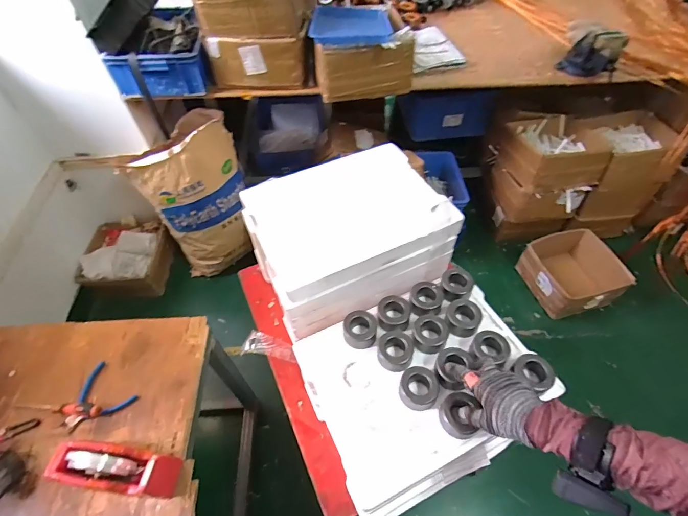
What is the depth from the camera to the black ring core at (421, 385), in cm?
60.1
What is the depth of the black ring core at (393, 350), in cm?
64.1
